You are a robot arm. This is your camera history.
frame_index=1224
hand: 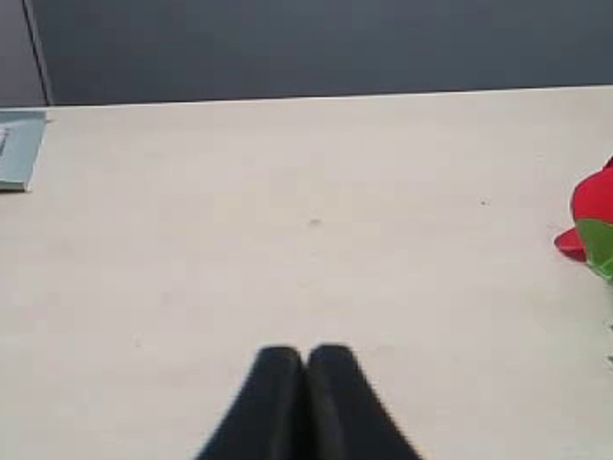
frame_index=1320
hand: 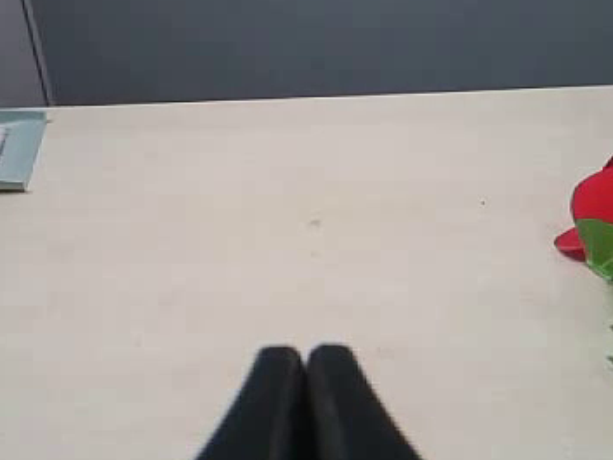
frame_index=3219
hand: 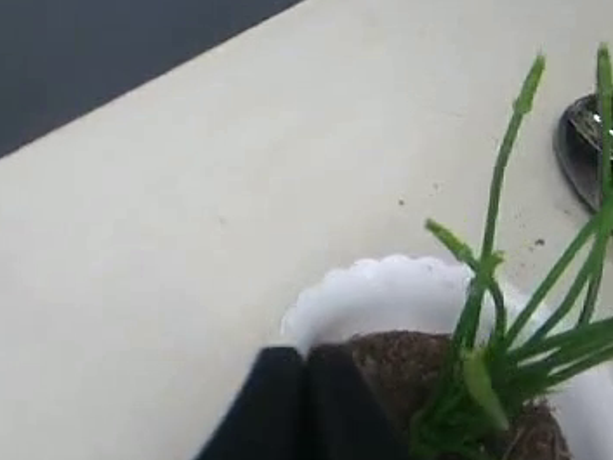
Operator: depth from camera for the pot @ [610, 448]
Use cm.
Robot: 28.4
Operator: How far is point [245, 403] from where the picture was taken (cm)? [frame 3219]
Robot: 9.9
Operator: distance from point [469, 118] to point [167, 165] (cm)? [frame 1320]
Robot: 22.7
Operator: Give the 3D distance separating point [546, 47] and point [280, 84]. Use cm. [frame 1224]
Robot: 30.2
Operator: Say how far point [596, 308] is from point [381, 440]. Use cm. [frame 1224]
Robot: 37.4
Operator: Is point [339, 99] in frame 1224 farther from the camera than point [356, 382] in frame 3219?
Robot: yes
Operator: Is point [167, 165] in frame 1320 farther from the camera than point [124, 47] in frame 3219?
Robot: no
